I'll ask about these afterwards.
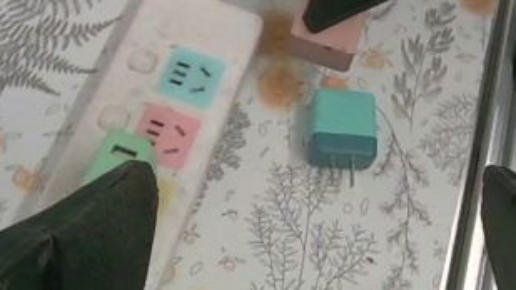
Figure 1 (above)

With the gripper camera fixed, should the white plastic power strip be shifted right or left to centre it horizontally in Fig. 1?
right
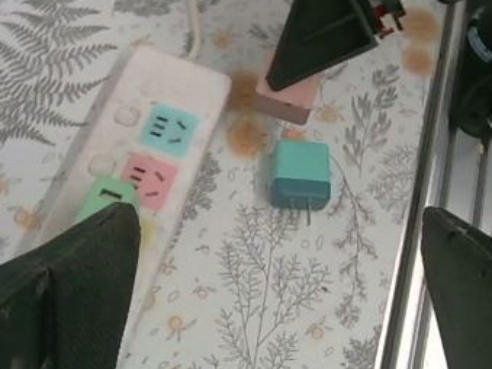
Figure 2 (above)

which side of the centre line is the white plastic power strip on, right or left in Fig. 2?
left
